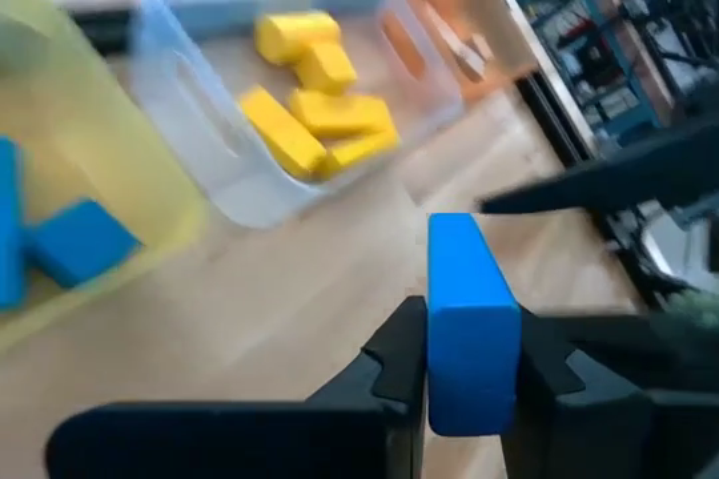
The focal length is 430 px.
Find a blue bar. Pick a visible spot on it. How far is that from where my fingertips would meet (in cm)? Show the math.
Where the fingertips would meet: pixel (458, 319), depth ≈ 11.0 cm
Blue bar: pixel (468, 326), depth ≈ 7.2 cm
Forward = object depth - fingertip depth = 7.2 - 11.0 = -3.8 cm
Right of the fingertips ≈ -0.2 cm
Down from the fingertips ≈ -0.5 cm
Total distance = √(forward² + right² + down²) = √((-3.8)² + (-0.2)² + (-0.5)²) = 3.8 cm
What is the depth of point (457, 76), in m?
0.39
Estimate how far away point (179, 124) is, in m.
0.24
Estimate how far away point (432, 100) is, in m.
0.36
